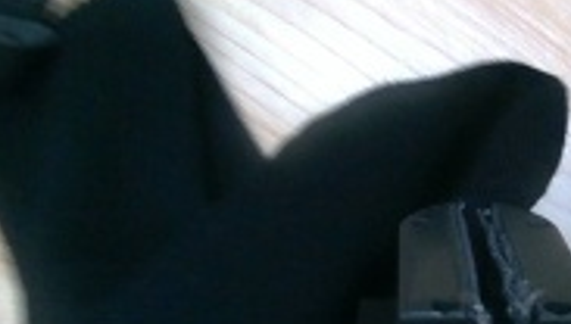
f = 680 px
Of the surface at [326, 95] and the surface at [344, 294], the camera is farther from the surface at [326, 95].
Of the surface at [329, 288] and the surface at [291, 60], the camera is farther from the surface at [291, 60].
The distance between the lens and the surface at [63, 257] is 188 mm.
Relative to the camera, the surface at [17, 260] sits at a depth of 194 mm.
The surface at [538, 51] lies at roughly 188 mm from the camera.
The surface at [326, 95] and the surface at [329, 288] sit about 59 mm from each other.
